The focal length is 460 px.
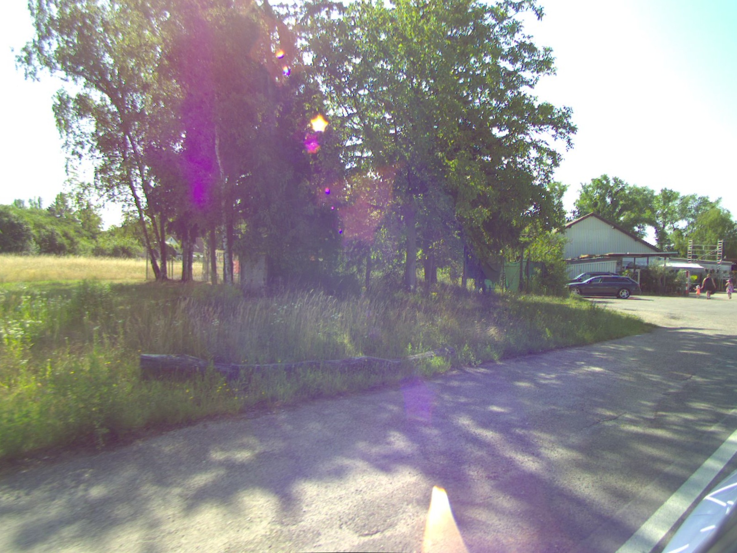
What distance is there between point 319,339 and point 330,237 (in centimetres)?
1185

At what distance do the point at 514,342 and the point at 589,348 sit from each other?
228 cm

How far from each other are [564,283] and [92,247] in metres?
73.3

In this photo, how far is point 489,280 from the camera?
22873 millimetres

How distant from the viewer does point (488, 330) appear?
1008 centimetres

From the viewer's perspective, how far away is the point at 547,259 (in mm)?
27342

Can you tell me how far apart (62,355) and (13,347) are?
2.05 feet

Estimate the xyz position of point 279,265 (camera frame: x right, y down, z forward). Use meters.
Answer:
(-2.89, -0.34, 14.71)

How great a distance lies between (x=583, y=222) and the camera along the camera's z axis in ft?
176

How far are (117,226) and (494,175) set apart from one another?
1975cm

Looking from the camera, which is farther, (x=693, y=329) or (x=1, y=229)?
(x=1, y=229)

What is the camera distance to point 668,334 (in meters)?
12.2

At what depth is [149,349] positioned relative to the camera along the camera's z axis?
645 centimetres

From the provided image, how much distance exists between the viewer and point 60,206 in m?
23.8

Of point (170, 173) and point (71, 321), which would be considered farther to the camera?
point (170, 173)

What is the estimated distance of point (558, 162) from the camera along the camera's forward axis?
1823cm

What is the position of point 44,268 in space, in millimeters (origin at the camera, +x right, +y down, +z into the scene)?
(-16833, -388, 23178)

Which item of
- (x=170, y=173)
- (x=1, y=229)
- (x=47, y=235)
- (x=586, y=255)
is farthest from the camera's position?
(x=47, y=235)

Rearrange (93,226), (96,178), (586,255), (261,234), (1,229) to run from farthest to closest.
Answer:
(1,229) → (586,255) → (93,226) → (96,178) → (261,234)

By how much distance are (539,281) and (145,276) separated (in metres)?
22.6

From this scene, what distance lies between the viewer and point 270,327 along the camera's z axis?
7568mm

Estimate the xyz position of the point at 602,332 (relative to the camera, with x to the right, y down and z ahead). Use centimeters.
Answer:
(554, 127, 1105)

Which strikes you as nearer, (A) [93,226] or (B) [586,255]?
(A) [93,226]
